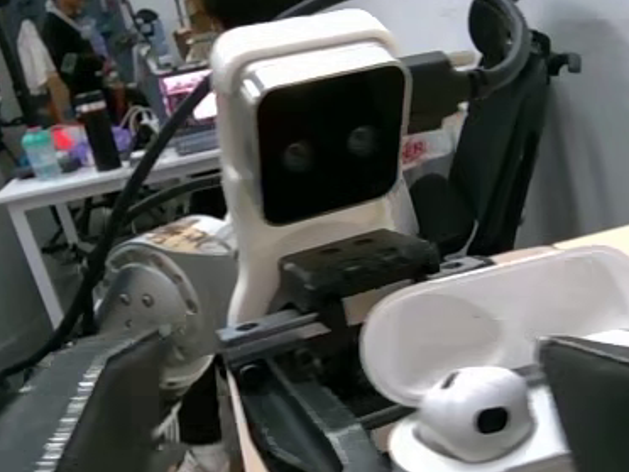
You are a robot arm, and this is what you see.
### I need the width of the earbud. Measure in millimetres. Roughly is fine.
17

